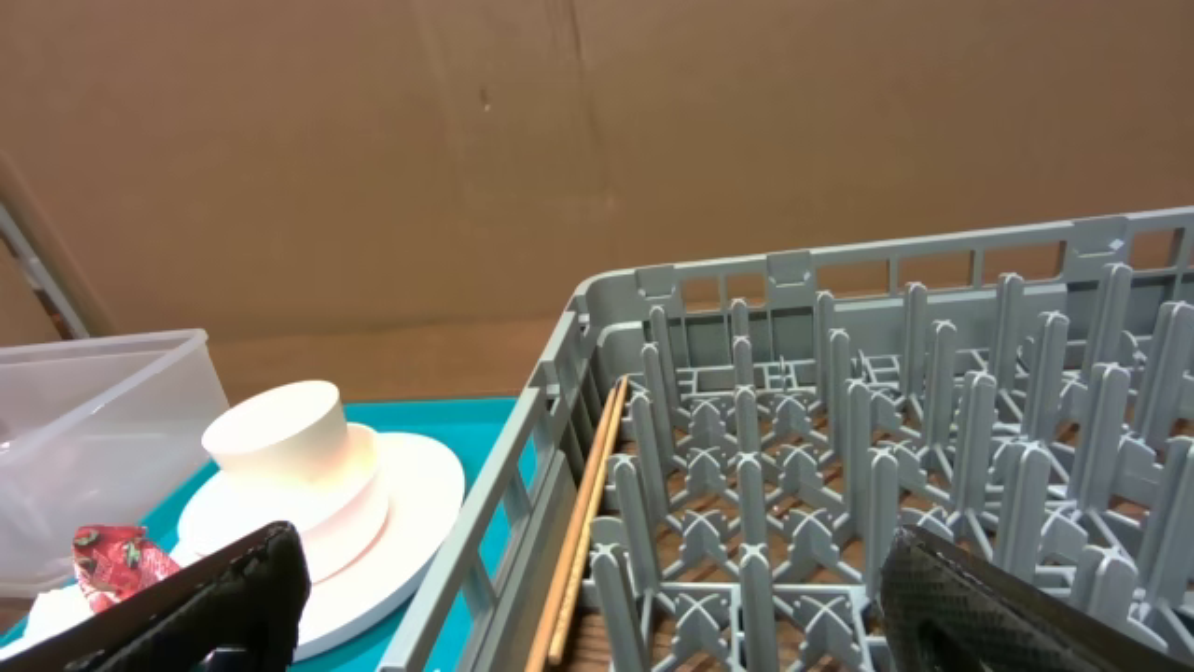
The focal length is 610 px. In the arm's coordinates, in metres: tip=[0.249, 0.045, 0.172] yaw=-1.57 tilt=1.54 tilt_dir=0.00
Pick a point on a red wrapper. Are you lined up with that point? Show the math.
Red wrapper: pixel (122, 562)
Where the gripper would land if lowered vertically: below the picture
Gap right in the picture ≈ -0.293 m
Gap up in the picture ≈ 0.173 m
Picture right, in the arm's axes = (cos(yaw), sin(yaw)) = (cos(-1.57), sin(-1.57)) = (0.001, -1.000)
Picture up, in the arm's axes = (-sin(yaw), cos(yaw)) = (1.000, 0.001)
Move = gap right * picture right + gap up * picture up = -0.293 * (0.001, -1.000) + 0.173 * (1.000, 0.001) = (0.173, 0.293) m
Target = tip + move = (0.249, 0.045) + (0.173, 0.293) = (0.422, 0.338) m
Distance to move = sqrt(0.173^2 + 0.293^2) = 0.340 m
Lined up (within 0.02 m)? 0.340 >= 0.02, so no
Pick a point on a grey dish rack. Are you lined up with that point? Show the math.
Grey dish rack: pixel (1030, 404)
Where the gripper would land if lowered vertically: below the picture
Gap right in the picture ≈ 0.222 m
Gap up in the picture ≈ 0.217 m
Picture right, in the arm's axes = (cos(yaw), sin(yaw)) = (cos(-1.57), sin(-1.57)) = (0.001, -1.000)
Picture up, in the arm's axes = (-sin(yaw), cos(yaw)) = (1.000, 0.001)
Move = gap right * picture right + gap up * picture up = 0.222 * (0.001, -1.000) + 0.217 * (1.000, 0.001) = (0.217, -0.222) m
Target = tip + move = (0.249, 0.045) + (0.217, -0.222) = (0.466, -0.177) m
Distance to move = sqrt(0.217^2 + (-0.222)^2) = 0.310 m
Lined up (within 0.02 m)? 0.310 >= 0.02, so no
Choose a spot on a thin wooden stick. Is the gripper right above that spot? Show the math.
Thin wooden stick: pixel (610, 413)
Where the gripper would land if lowered vertically: below the picture
Gap right in the picture ≈ -0.018 m
Gap up in the picture ≈ 0.291 m
Picture right, in the arm's axes = (cos(yaw), sin(yaw)) = (cos(-1.57), sin(-1.57)) = (0.001, -1.000)
Picture up, in the arm's axes = (-sin(yaw), cos(yaw)) = (1.000, 0.001)
Move = gap right * picture right + gap up * picture up = -0.018 * (0.001, -1.000) + 0.291 * (1.000, 0.001) = (0.291, 0.018) m
Target = tip + move = (0.249, 0.045) + (0.291, 0.018) = (0.540, 0.063) m
Distance to move = sqrt(0.291^2 + 0.018^2) = 0.292 m
Lined up (within 0.02 m)? 0.292 >= 0.02, so no
